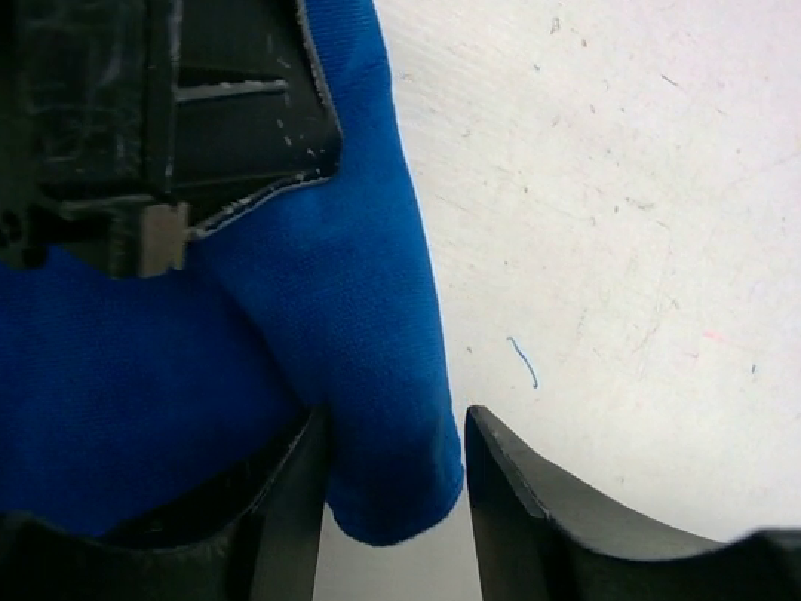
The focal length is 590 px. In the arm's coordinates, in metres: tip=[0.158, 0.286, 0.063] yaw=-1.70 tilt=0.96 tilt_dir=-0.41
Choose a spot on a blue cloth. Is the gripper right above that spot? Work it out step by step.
Blue cloth: at (82, 396)
Going straight down, the gripper lands at: (396, 420)
Gap right in the picture ≈ -0.076 m
Gap up in the picture ≈ 0.006 m
Picture right, in the arm's axes = (cos(yaw), sin(yaw)) = (cos(-1.70), sin(-1.70)) = (-0.129, -0.992)
Picture up, in the arm's axes = (-sin(yaw), cos(yaw)) = (0.992, -0.129)
Move = gap right * picture right + gap up * picture up = -0.076 * (-0.129, -0.992) + 0.006 * (0.992, -0.129) = (0.016, 0.075) m
Goal = tip + move = (0.158, 0.286) + (0.016, 0.075) = (0.174, 0.361) m
Distance to move = sqrt(0.016^2 + 0.075^2) = 0.077 m
Lined up (within 0.02 m)? 0.077 >= 0.02, so no
